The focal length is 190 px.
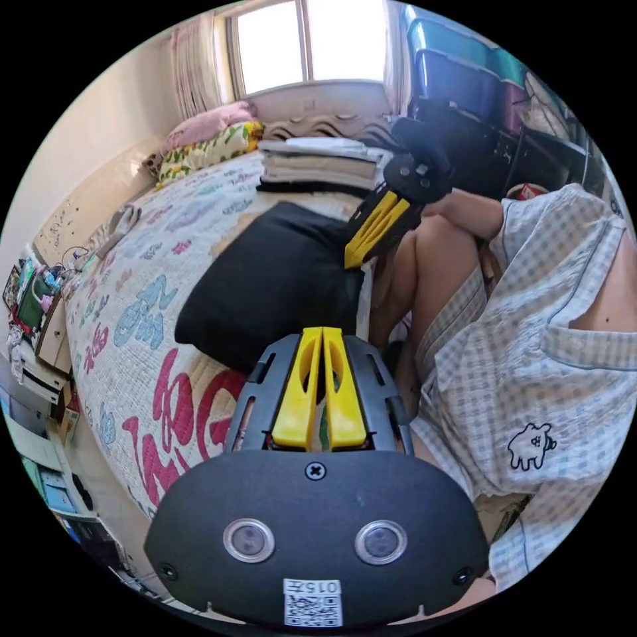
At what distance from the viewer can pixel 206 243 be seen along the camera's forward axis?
0.302 m

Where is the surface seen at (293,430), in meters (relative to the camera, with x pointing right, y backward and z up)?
(-0.010, -0.062, -0.040)

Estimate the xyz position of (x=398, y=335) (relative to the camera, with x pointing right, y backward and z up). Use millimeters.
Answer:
(271, -622, -39)

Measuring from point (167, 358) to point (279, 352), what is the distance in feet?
0.612

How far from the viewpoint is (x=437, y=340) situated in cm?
37.1

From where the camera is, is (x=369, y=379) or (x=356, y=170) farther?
(x=356, y=170)

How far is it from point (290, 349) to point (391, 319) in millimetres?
516

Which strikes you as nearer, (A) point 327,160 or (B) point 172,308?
(B) point 172,308

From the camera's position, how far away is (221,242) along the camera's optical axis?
29.9 centimetres

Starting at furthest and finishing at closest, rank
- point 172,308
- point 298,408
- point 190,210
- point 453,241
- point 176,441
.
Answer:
point 190,210 > point 453,241 > point 172,308 > point 176,441 > point 298,408

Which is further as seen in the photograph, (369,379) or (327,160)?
(327,160)

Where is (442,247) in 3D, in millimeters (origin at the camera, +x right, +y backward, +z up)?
(254, -323, 162)

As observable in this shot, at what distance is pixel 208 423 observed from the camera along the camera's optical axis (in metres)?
0.135

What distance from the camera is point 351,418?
6.7 centimetres

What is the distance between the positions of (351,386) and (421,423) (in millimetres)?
382

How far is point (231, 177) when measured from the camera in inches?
20.75

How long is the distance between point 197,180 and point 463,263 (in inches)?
43.84

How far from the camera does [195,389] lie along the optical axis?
152mm

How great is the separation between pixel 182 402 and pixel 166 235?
448mm

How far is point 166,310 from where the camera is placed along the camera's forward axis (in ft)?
0.742

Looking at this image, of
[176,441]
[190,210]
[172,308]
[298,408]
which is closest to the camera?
[298,408]

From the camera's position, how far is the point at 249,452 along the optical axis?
0.048m
